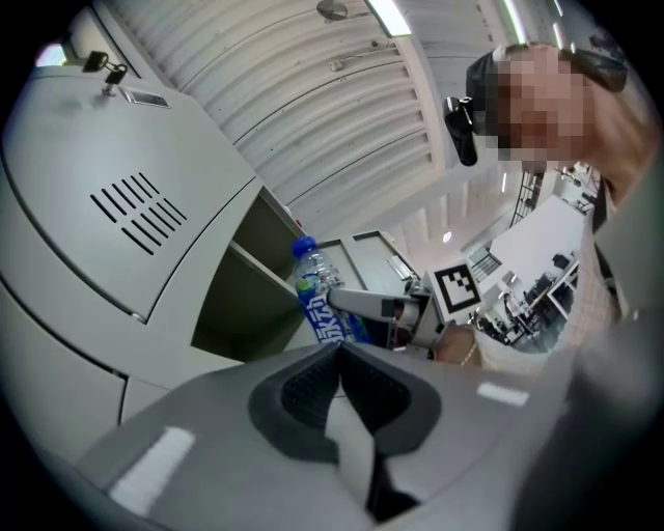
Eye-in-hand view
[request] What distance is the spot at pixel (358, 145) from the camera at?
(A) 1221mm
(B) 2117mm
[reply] A
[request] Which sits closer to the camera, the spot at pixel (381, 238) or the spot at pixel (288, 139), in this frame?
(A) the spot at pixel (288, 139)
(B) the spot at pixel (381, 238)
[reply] B
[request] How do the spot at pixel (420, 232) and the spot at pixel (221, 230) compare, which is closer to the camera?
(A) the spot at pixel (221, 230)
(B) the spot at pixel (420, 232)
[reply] A
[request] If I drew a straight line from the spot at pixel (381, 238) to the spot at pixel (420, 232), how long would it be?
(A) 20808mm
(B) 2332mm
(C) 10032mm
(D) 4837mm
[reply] D
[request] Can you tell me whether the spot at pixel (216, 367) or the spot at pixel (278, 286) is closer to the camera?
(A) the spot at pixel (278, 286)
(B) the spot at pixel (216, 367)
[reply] B
